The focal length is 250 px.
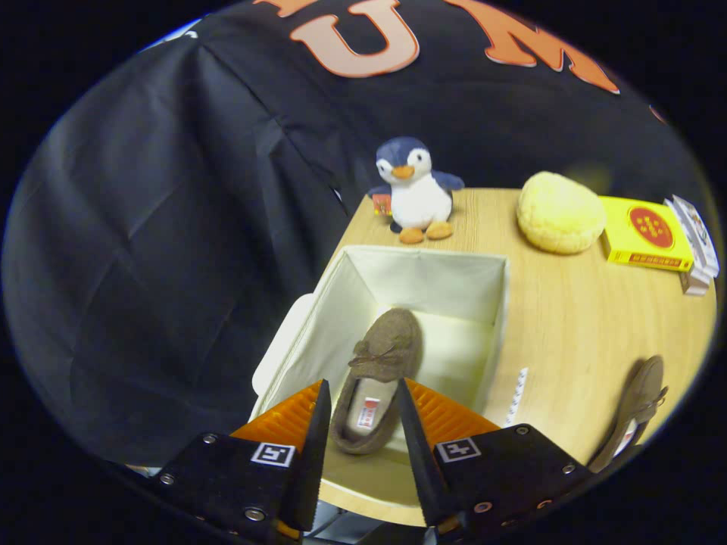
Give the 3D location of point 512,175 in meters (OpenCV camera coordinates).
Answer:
(0.388, -0.295, 0.522)

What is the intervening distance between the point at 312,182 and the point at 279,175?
124mm

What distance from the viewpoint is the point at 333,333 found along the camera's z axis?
0.29 m

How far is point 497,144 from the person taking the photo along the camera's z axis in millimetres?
472

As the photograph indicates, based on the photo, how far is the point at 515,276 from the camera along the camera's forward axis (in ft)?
1.17

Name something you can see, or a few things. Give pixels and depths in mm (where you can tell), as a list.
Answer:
- plush penguin (417, 194): 424 mm
- yellow round cushion (558, 213): 283 mm
- white fabric storage box (475, 266): 234 mm
- yellow carton (647, 233)
- white paper strip (517, 394): 244 mm
- brown slipper (388, 345)

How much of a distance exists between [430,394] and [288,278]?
83.8cm

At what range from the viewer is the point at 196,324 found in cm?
58.4

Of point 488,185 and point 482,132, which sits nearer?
point 482,132

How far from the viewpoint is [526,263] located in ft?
1.19

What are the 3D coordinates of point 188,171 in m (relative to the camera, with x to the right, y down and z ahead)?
(-0.484, -0.331, 0.511)

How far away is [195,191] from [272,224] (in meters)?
0.30

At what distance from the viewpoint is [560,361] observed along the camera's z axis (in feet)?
0.80

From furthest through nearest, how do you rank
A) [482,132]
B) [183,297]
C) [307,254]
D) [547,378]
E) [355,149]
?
[307,254]
[355,149]
[183,297]
[482,132]
[547,378]

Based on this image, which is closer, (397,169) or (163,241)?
(397,169)

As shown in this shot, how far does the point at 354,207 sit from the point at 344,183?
0.12m

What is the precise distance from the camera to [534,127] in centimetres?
37.1

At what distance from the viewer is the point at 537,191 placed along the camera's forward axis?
0.32 meters
